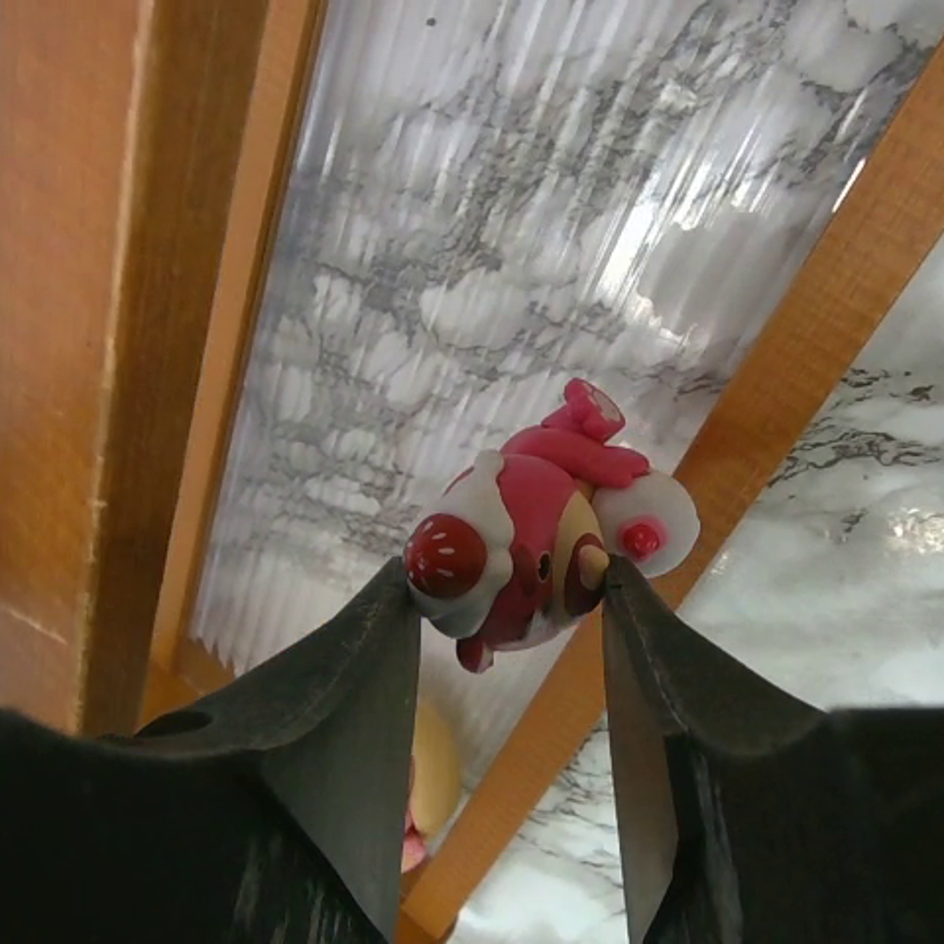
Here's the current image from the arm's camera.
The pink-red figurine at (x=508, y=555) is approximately 3.4 cm in width.
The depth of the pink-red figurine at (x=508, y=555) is 12.7 cm.
